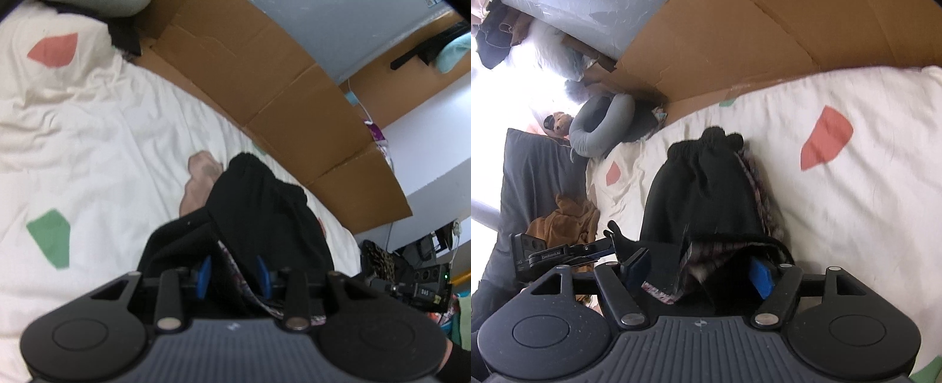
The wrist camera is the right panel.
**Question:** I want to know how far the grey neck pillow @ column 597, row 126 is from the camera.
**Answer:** The distance from the camera to the grey neck pillow @ column 597, row 126 is 67.1 cm.

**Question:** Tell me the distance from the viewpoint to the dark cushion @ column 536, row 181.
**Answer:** The camera sees the dark cushion @ column 536, row 181 at a depth of 66.8 cm.

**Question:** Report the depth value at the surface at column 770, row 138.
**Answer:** Along the camera's viewing axis, the surface at column 770, row 138 is 26.3 cm out.

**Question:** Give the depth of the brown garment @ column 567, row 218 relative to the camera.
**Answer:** As far as I can tell, the brown garment @ column 567, row 218 is 64.3 cm from the camera.

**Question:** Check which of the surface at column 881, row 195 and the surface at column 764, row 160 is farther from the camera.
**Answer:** Between the surface at column 881, row 195 and the surface at column 764, row 160, the one lying at greater depth is the surface at column 764, row 160.

